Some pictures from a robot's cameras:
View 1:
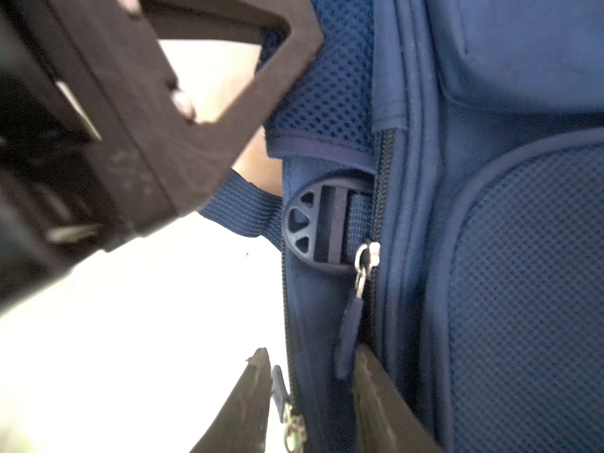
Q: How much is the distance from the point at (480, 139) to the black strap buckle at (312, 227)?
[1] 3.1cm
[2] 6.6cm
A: [2] 6.6cm
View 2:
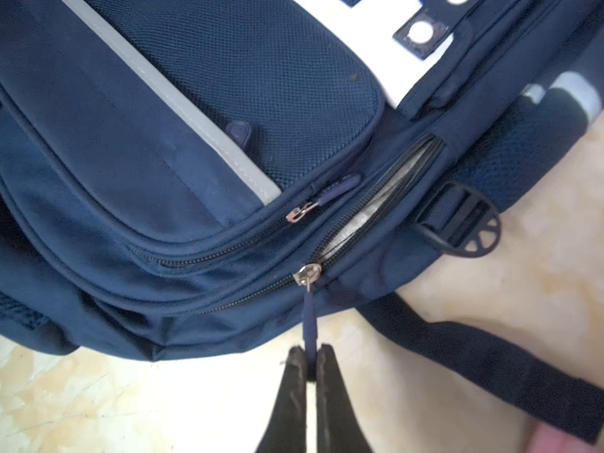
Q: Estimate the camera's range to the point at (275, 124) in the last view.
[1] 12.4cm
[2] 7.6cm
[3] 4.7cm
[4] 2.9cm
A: [1] 12.4cm
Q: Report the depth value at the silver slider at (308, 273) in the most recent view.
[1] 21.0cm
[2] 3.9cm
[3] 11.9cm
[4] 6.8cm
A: [3] 11.9cm
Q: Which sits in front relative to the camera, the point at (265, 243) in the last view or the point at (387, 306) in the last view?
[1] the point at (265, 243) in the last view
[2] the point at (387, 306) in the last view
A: [1] the point at (265, 243) in the last view
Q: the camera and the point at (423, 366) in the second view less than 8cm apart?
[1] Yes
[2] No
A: [2] No
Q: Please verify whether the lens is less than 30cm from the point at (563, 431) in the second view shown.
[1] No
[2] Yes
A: [2] Yes
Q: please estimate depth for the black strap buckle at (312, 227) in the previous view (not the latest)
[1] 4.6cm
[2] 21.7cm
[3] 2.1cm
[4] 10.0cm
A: [4] 10.0cm
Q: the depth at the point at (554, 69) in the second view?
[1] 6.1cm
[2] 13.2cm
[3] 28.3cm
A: [2] 13.2cm
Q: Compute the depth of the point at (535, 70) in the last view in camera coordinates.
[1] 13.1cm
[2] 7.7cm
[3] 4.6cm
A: [1] 13.1cm
